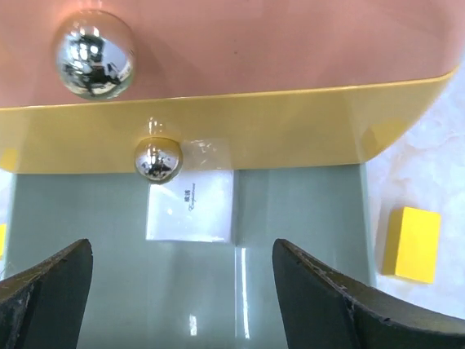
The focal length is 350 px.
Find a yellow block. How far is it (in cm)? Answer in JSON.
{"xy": [414, 223], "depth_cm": 24.6}
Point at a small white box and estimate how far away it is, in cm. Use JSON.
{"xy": [190, 203], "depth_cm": 22.6}
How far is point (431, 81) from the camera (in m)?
0.118
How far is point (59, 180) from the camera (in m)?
0.246
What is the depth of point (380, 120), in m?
0.142
